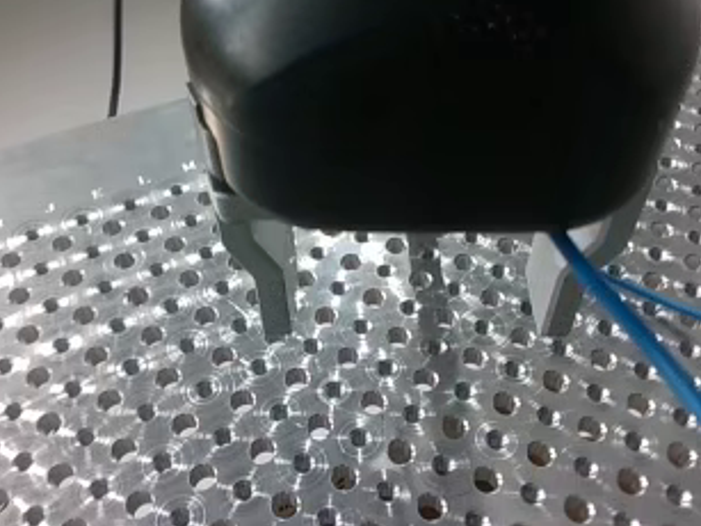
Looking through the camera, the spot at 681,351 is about 0.247 m away.
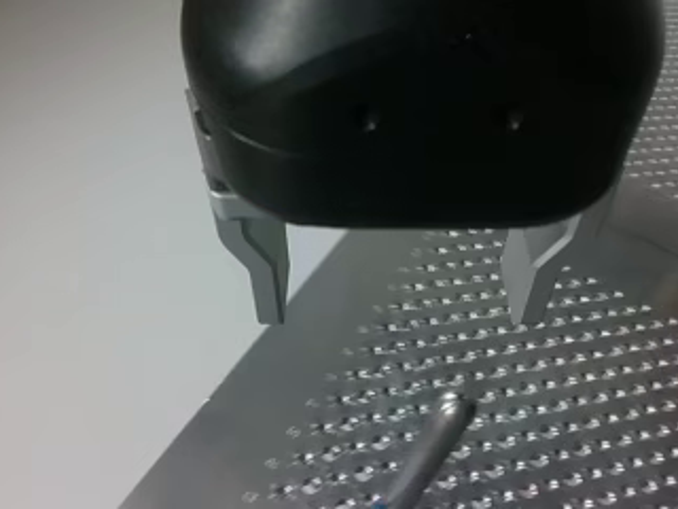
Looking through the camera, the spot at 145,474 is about 0.318 m away.
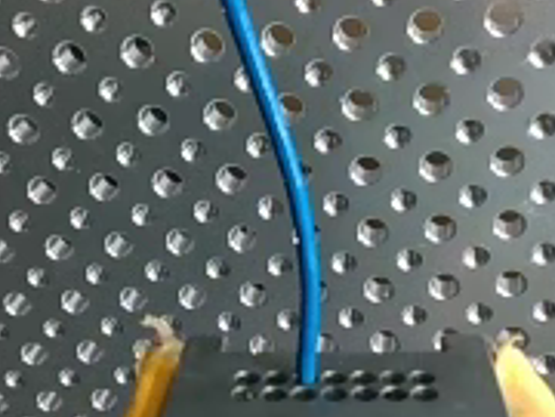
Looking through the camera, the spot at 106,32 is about 0.262 m away.
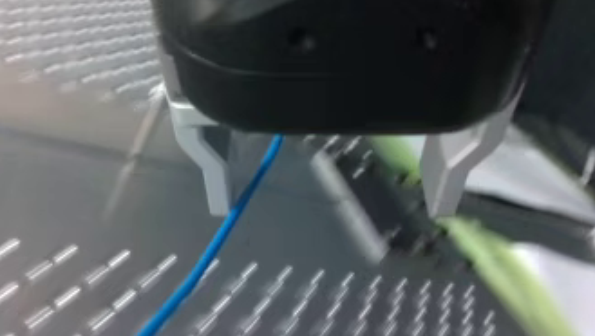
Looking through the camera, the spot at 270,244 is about 0.271 m away.
